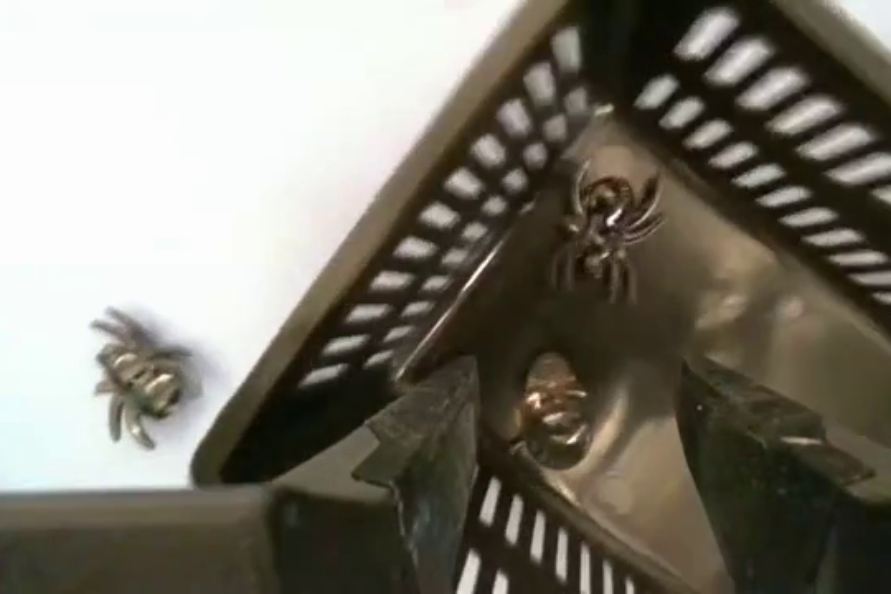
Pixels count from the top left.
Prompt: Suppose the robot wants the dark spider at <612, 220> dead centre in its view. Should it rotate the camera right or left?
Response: Right.

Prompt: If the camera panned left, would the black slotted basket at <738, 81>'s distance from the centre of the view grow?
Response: Yes.

